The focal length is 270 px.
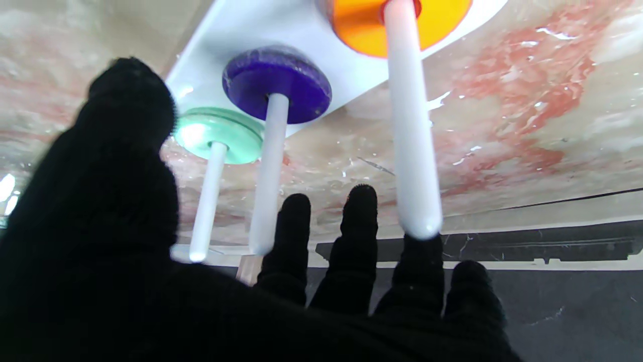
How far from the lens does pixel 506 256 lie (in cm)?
43.5

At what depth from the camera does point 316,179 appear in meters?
0.334

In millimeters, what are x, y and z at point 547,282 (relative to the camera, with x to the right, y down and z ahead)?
(314, 148, 381)

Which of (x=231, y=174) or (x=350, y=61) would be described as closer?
(x=350, y=61)

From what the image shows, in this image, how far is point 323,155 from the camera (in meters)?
0.271

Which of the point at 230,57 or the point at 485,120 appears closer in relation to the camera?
the point at 230,57

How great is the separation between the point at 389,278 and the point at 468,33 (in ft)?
1.650

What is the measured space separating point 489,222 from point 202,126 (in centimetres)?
49.4

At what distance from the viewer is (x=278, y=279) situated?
12.5 centimetres

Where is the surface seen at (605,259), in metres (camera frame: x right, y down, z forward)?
(0.370, 0.109, 0.354)

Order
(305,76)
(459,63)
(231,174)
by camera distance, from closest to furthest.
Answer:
(305,76), (459,63), (231,174)

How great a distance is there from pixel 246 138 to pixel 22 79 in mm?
141

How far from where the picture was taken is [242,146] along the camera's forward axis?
0.192 m

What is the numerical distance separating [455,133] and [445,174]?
99 millimetres

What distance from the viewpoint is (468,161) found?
0.284 meters

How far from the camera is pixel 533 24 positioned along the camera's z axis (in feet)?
0.433

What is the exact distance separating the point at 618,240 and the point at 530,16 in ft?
1.319

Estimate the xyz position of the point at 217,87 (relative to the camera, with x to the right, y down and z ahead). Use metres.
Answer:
(-0.063, -0.054, 0.164)

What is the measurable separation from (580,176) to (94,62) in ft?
1.544

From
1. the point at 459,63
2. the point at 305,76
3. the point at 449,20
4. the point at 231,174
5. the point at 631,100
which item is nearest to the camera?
the point at 449,20

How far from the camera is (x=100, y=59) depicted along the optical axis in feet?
0.495

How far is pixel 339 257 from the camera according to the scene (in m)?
0.127

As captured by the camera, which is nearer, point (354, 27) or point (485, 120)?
point (354, 27)
